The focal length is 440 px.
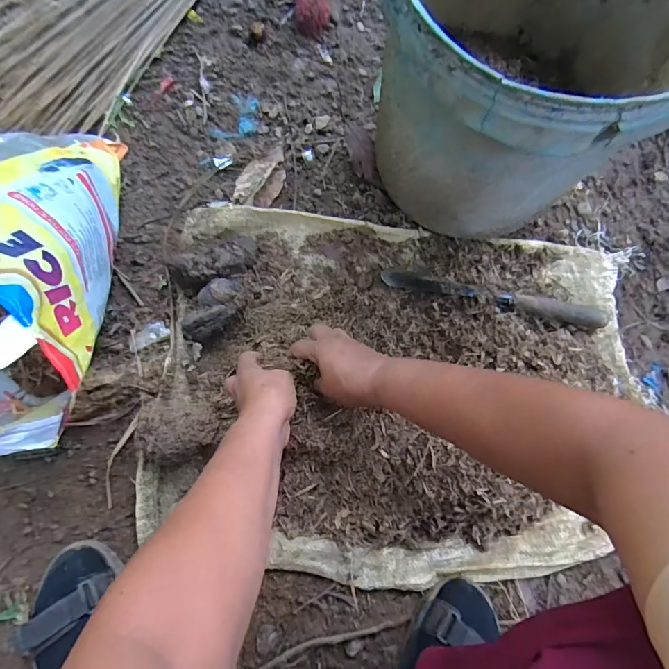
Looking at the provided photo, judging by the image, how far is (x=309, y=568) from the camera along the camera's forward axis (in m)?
0.510

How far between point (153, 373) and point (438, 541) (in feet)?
1.306

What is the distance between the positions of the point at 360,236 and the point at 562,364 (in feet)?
1.000

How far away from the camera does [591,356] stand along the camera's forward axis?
0.564 metres

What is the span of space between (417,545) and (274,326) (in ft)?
1.006

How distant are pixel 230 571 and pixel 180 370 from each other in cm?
31.4

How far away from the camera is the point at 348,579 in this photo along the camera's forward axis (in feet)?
1.655

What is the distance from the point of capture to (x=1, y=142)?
19.49 inches

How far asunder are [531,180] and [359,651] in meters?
0.530

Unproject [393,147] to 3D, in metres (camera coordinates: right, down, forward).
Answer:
(0.068, -0.214, 0.507)

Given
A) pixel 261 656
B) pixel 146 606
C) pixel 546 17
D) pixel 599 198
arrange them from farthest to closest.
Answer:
pixel 599 198 > pixel 546 17 > pixel 261 656 > pixel 146 606

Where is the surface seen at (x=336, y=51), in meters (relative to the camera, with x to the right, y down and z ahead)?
(0.003, -0.439, 0.686)

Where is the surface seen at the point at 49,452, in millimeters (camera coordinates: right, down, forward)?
(-339, 140, 527)

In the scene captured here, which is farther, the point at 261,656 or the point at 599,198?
the point at 599,198

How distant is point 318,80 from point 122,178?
1.063 feet

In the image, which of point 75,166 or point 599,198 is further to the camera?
point 599,198

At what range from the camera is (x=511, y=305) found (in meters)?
0.573

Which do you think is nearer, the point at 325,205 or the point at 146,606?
the point at 146,606

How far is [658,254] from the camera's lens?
62.3 cm

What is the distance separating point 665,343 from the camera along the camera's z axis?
60.5cm

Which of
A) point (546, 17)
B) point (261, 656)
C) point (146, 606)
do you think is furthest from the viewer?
point (546, 17)

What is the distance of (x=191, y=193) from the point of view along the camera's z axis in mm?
619

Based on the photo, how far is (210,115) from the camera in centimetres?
65.2
